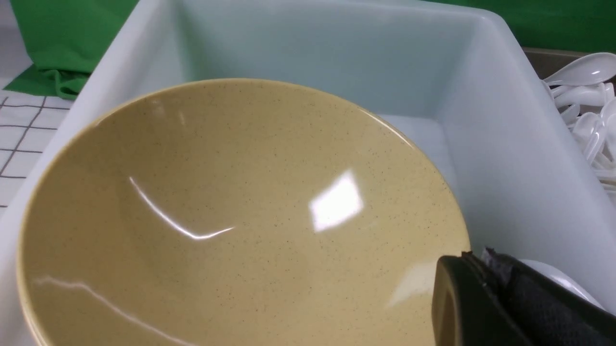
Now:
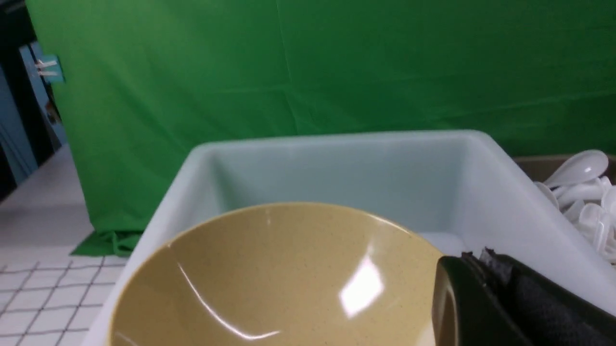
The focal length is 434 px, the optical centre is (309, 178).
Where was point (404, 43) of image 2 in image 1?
out of view
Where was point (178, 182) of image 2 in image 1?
[129, 25]
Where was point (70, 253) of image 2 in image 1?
[5, 88]
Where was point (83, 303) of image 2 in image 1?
[19, 148]
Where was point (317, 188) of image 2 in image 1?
[298, 53]
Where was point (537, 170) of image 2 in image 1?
[542, 65]
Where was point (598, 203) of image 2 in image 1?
[597, 112]
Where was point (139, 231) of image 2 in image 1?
[85, 76]
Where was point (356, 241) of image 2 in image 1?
[338, 137]
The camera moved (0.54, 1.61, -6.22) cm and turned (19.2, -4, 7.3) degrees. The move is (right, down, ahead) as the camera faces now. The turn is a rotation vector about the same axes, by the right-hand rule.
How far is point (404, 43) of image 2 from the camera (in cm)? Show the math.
Match in image 1: out of view, so can't triangulate
Depth ≈ 56.9 cm
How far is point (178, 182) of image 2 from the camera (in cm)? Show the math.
Match in image 1: (129, 25)
Lens distortion: small
Corrected for the turn = (129, 25) rotated by (-19.2, 4, -7.3) degrees = (164, 198)
Shift in y = 198 − 182 = 16 px
Pixels from centre = 198 − 178 = 20 px
Depth = (focal length × move down − pixels from centre × move ahead) ÷ shift = (434 × 1.61 − 20 × (-6.22)) ÷ 16 = (698.74 − (-124.4)) ÷ 16 = 823.14 ÷ 16 = 51.4 cm
